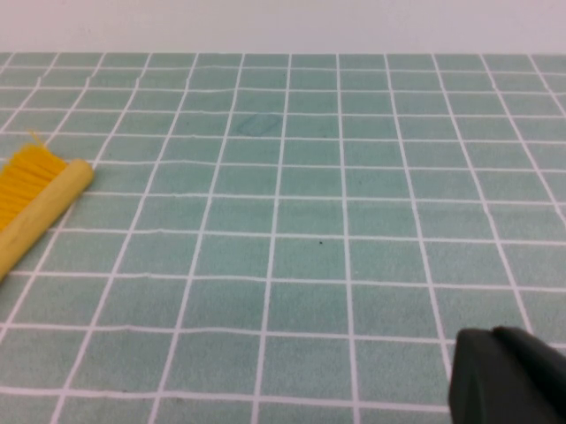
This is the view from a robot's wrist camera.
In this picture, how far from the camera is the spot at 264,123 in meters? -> 0.435 m
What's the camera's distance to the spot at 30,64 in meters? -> 0.510 m
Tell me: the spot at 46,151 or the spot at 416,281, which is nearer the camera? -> The spot at 416,281
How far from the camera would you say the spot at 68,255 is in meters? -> 0.328 m
